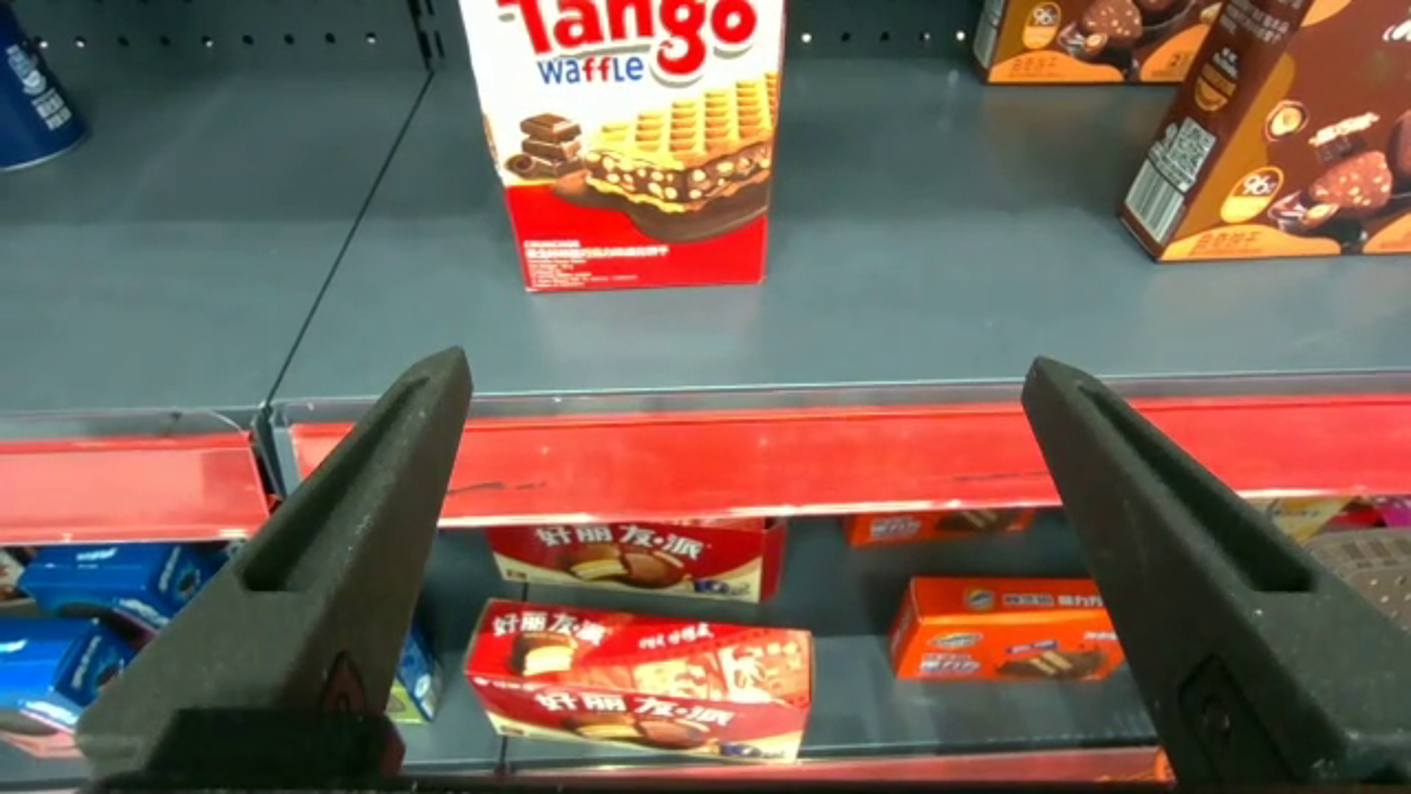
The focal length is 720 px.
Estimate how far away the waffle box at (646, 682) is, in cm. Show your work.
True size ≈ 22.4 cm
Opposite edges: (469, 665), (809, 699)
Size in the image = √((809 - 469)² + (699 - 665)²) = 342 px
Distance = focal length × true size / size in the image = 720 × 22.4 / 342 = 47.2 cm
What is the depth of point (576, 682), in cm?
46.7
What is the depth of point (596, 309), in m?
0.267
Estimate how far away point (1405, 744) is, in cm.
6.1
